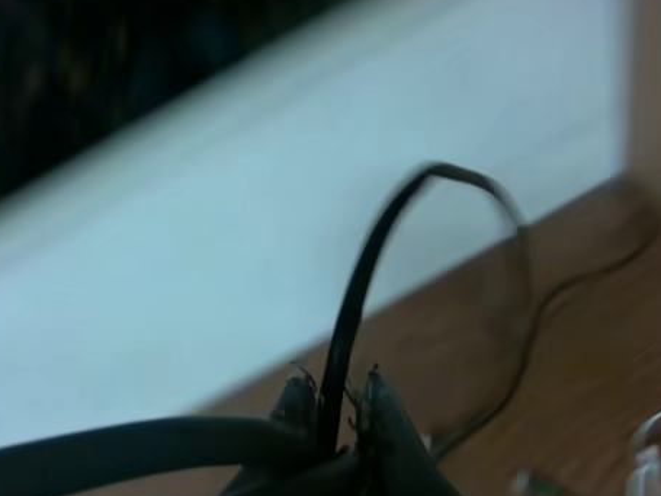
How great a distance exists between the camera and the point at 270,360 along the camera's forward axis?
2.264 ft

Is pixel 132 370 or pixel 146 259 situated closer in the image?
pixel 146 259

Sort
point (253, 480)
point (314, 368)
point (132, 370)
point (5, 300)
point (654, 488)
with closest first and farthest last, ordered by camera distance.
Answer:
point (253, 480) → point (654, 488) → point (5, 300) → point (132, 370) → point (314, 368)

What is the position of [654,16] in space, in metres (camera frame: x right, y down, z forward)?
(0.335, -0.239, 0.486)

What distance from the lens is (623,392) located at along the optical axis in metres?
0.510

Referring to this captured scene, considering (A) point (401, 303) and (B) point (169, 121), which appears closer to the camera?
(B) point (169, 121)

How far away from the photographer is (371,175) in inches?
21.63

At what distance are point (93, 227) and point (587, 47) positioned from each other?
1.898 feet

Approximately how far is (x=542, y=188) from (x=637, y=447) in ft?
1.111

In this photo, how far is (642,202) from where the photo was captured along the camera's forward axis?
0.656 m

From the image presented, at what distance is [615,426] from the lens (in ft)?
1.612

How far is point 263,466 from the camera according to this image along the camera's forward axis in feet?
0.211

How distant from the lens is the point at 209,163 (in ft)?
1.562

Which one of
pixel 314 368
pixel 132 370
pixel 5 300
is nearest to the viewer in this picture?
pixel 5 300

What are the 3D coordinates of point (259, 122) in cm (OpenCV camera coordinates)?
(-7.1, -12.4, 46.8)

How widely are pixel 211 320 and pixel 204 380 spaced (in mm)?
119

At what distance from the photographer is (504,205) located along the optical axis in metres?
0.654

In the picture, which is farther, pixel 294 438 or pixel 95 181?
pixel 95 181

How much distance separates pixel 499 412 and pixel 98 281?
0.477m

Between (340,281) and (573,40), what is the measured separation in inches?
15.59

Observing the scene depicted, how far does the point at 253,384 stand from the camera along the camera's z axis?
27.48 inches

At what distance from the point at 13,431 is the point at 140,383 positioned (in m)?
0.171

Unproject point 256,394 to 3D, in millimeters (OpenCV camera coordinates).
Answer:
(-108, 214, 685)
